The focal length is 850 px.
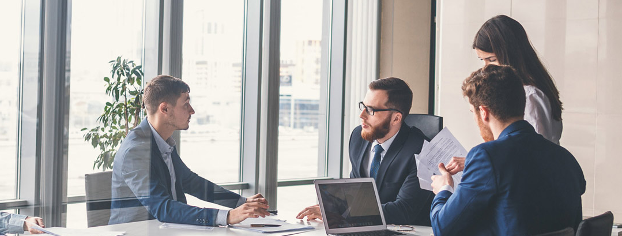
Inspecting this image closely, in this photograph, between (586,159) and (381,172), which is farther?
(586,159)

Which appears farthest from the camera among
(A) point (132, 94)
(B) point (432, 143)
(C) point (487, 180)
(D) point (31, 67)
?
(A) point (132, 94)

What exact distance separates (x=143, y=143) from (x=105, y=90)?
1.71 m

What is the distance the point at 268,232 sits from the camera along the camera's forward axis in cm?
363

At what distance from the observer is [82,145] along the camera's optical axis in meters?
5.03

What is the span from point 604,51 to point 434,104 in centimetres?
257

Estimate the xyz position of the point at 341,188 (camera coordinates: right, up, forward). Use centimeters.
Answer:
(11, -28, 351)

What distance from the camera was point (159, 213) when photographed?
371cm

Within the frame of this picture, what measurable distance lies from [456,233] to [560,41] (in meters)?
3.43

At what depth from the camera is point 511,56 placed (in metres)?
3.92

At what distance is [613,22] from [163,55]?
2.91m

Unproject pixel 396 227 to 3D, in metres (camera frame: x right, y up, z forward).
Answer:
(0.36, -0.48, 3.87)

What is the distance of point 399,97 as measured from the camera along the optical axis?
157 inches

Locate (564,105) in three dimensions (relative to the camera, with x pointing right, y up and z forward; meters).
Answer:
(1.65, 0.08, 6.07)

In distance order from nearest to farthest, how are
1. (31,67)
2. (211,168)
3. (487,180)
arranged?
(487,180) < (31,67) < (211,168)

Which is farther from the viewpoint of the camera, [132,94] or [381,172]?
[132,94]

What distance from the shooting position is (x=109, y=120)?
530 centimetres

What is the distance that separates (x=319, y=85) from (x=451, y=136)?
4.05 m

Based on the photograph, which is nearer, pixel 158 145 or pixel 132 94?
pixel 158 145

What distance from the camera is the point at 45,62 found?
4.54m

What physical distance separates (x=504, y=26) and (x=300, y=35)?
137 inches

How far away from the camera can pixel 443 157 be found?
3.52 meters

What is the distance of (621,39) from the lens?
231 inches
